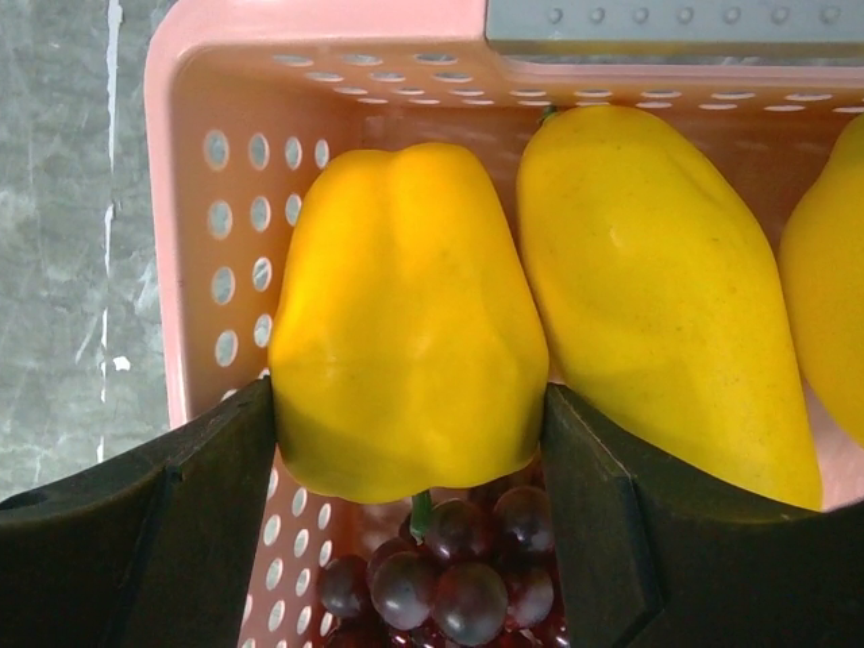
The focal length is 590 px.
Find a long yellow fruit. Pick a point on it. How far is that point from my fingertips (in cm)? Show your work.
Where the fingertips would meet: at (413, 395), depth ≈ 14.9 cm
Long yellow fruit: at (645, 250), depth ≈ 12.4 cm
Ahead = object depth − fingertip depth = 12.4 − 14.9 = -2.5 cm
Right of the fingertips ≈ 5.0 cm
Down from the fingertips ≈ -3.4 cm
Straight-line distance = √(ahead² + right² + down²) = √((-2.5)² + 5.0² + (-3.4)²) = 6.5 cm
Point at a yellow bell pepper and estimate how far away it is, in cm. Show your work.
Location: (407, 351)
Opposite edges: (384, 152), (423, 488)
Size in the image = √((423 − 384)² + (488 − 152)²) = 338 px
Physical size ≈ 7.8 cm
Depth = focal length × physical size ÷ size in the image = 590 × 7.8 ÷ 338 = 13.6 cm
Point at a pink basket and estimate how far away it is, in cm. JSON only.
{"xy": [292, 81], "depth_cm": 13.2}
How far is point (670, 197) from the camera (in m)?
0.125
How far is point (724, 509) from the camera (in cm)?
6.7
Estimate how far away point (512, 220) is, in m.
0.177
